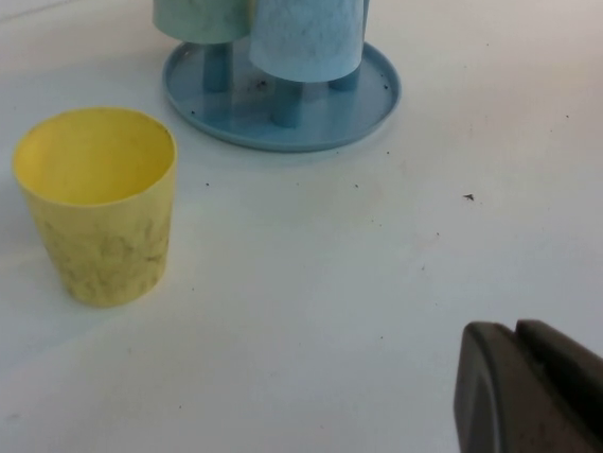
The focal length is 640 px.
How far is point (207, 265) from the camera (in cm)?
36.3
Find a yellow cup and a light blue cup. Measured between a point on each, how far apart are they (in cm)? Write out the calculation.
Yellow cup: pixel (92, 167), depth ≈ 33.8 cm
Light blue cup: pixel (307, 29), depth ≈ 39.5 cm
Offset across the image ≈ 14.7 cm
Depth offset = 39.5 - 33.8 = 5.7 cm
Distance = √(offset across the image² + depth offset²) = √(14.7² + 5.7²) = 15.8 cm
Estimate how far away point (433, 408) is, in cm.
30.7
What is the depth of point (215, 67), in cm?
48.5
